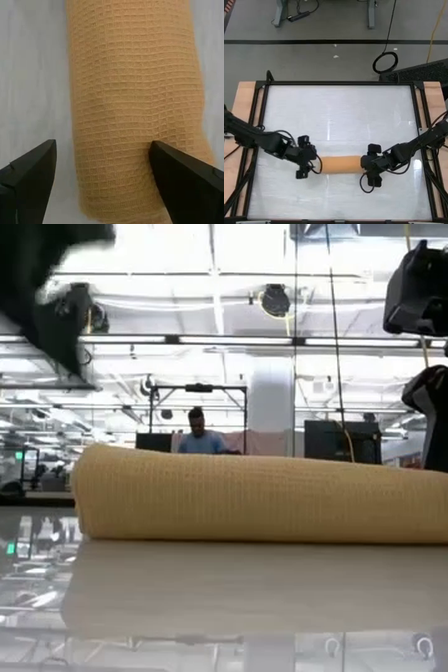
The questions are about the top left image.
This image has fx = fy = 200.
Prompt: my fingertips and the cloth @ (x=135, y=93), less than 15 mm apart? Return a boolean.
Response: false

